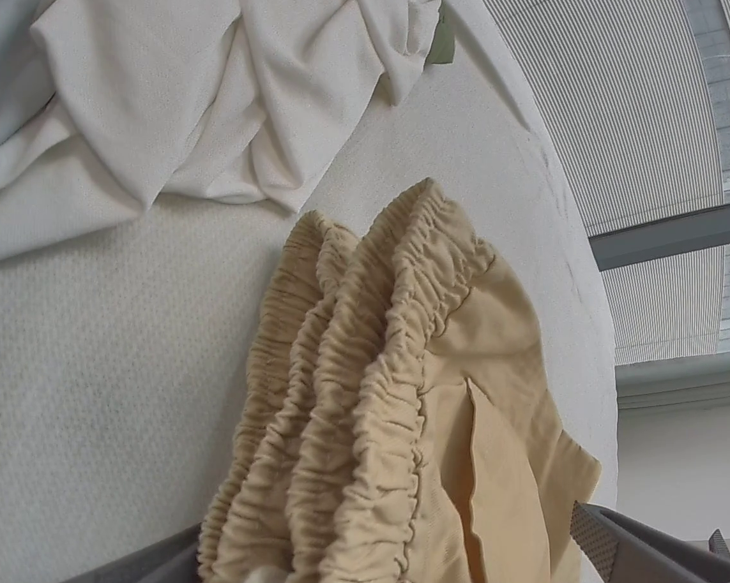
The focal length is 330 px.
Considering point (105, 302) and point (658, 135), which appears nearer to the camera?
point (105, 302)

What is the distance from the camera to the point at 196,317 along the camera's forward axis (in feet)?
0.30

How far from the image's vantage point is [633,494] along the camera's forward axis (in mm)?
1164

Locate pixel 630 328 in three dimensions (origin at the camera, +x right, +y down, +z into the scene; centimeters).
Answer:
(127.9, 13.6, 129.2)

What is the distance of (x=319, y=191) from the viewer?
137mm

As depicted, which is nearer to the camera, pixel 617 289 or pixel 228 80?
pixel 228 80

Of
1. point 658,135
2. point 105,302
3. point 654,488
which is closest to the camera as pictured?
point 105,302

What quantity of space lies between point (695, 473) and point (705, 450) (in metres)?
0.14

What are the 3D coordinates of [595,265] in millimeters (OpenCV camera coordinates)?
(856, -128, 1070)

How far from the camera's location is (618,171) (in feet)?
3.28

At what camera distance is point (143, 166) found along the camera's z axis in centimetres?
7.5

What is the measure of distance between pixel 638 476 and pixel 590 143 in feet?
5.46

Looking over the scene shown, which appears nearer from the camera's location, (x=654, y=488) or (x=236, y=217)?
(x=236, y=217)

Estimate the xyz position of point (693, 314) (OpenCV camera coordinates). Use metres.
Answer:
(1.499, 0.040, 1.080)

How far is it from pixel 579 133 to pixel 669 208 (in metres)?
0.51

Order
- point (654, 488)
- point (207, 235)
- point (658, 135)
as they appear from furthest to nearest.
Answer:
point (654, 488) → point (658, 135) → point (207, 235)

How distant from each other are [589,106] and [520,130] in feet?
2.53

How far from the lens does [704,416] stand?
3.718ft

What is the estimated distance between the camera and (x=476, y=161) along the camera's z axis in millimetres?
280

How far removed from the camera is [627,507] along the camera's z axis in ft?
3.77

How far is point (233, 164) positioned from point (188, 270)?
36mm

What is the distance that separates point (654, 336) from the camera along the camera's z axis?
1246 mm

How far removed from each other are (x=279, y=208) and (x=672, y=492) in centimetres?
208.8
